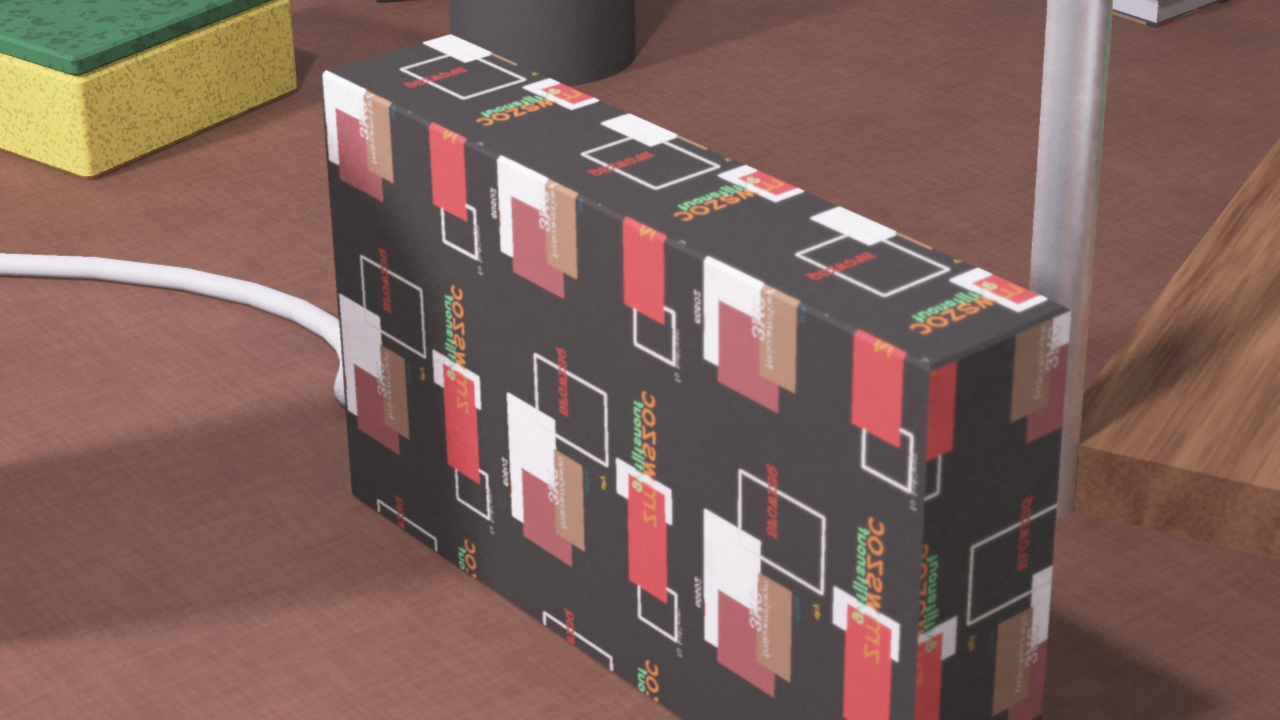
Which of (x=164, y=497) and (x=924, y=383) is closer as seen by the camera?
(x=924, y=383)

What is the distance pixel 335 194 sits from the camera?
1.801ft

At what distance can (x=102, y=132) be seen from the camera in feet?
2.443

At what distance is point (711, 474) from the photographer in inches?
18.61

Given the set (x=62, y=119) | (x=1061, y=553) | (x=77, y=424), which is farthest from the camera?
(x=62, y=119)

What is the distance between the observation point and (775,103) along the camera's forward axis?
2.608 feet

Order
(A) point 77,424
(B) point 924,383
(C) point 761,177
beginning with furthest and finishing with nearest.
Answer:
(A) point 77,424
(C) point 761,177
(B) point 924,383

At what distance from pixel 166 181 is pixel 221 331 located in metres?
0.102

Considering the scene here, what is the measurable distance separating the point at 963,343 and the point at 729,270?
48 mm

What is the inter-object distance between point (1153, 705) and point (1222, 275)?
6.59 inches

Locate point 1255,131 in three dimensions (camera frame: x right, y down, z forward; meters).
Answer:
(0.185, -0.069, 0.770)

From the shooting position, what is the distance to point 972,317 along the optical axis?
1.417 ft

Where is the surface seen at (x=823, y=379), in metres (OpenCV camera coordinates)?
(0.031, 0.003, 0.438)

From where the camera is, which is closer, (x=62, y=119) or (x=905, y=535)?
(x=905, y=535)

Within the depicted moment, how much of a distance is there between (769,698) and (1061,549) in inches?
4.26

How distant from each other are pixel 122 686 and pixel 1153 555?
22.2 cm

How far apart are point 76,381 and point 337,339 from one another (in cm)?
6.5

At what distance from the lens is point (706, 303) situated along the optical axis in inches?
18.02

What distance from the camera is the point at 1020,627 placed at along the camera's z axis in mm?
459

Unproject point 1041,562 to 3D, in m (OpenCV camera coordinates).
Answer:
(0.071, 0.036, 0.456)

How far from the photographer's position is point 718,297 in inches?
17.89

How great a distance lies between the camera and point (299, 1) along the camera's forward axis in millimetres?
883

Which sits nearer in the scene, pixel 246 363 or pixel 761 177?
pixel 761 177
